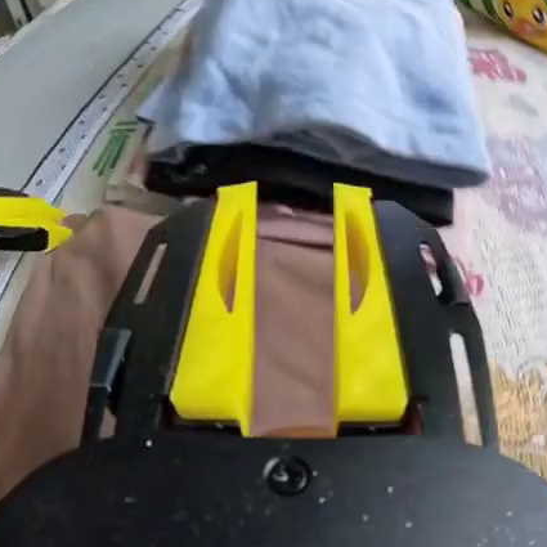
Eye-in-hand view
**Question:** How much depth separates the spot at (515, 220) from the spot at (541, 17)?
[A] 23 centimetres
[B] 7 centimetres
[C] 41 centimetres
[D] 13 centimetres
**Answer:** [D] 13 centimetres

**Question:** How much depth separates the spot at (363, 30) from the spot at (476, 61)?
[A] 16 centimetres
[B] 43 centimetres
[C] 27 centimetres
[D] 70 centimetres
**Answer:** [C] 27 centimetres

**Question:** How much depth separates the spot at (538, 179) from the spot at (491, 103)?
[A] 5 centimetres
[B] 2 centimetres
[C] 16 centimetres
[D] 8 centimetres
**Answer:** [D] 8 centimetres

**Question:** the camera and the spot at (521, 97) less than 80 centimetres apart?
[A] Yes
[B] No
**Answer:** [A] Yes

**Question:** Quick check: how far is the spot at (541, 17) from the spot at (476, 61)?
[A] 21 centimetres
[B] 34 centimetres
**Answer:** [A] 21 centimetres

